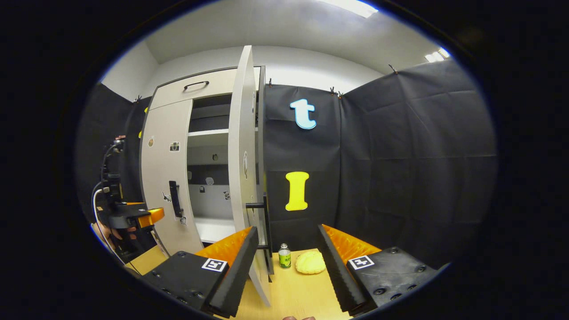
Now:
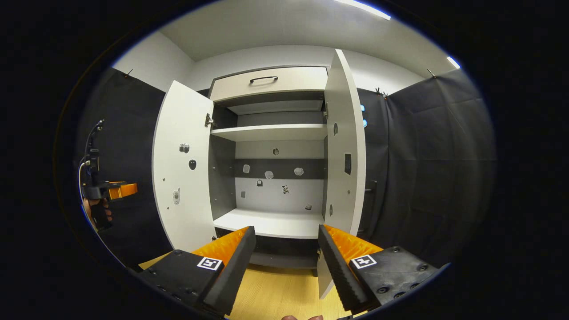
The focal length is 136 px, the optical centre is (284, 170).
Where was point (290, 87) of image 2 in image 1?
[220, 91]
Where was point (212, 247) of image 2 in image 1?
on the gripper
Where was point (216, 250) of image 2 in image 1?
on the gripper
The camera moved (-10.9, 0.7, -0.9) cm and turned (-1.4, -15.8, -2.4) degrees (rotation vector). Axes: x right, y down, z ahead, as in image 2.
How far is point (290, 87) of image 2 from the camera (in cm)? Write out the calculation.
Match in image 1: (220, 91)
Lens distortion: too large to triangulate
Depth ≈ 33.3 cm
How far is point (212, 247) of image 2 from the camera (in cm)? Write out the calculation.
Match in image 1: it moves with the camera, so can't triangulate
Depth ≈ 8.0 cm
